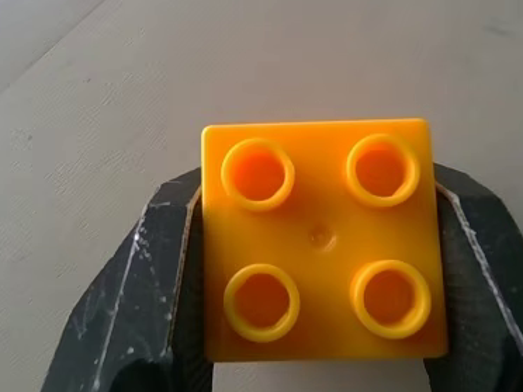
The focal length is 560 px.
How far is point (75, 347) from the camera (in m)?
0.061
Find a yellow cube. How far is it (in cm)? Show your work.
Pixel: (324, 259)
Edge pixels: (321, 123), (326, 358)
Span in pixels = √((326 − 321)² + (358 − 123)²) = 235 px
Real span ≈ 3.3 cm
Depth = focal length × real span ÷ span in pixels = 560 × 3.3 ÷ 235 = 7.9 cm
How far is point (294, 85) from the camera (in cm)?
12.0
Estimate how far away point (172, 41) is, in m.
0.128
